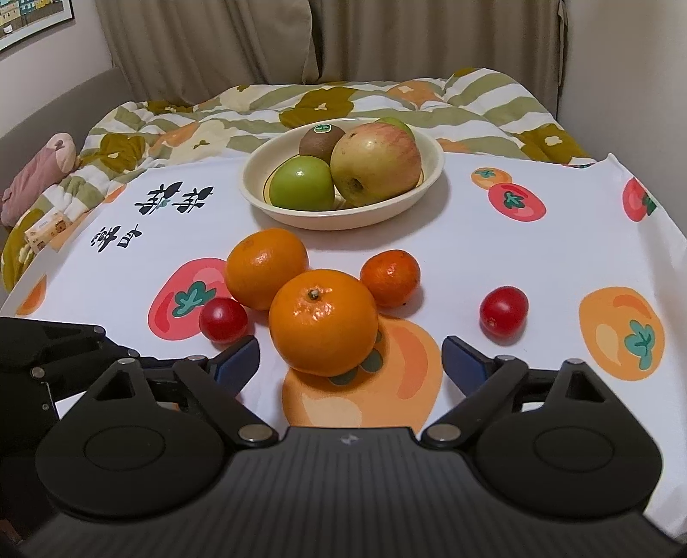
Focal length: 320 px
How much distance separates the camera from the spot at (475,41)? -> 994 mm
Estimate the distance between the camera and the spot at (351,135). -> 229 mm
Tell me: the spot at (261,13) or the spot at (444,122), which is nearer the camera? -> the spot at (444,122)
